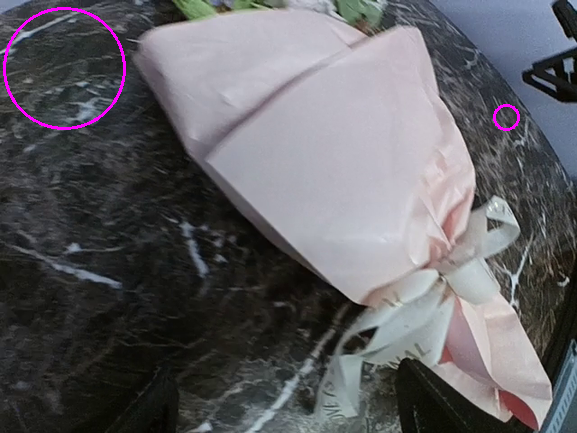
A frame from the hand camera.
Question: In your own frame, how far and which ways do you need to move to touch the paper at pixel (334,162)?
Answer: 23 millimeters right, 52 millimeters up and 82 millimeters forward, relative to the hand.

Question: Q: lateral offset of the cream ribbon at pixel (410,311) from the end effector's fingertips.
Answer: Probably 69 millimeters right.

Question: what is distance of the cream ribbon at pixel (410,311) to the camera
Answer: Depth: 156 millimeters.

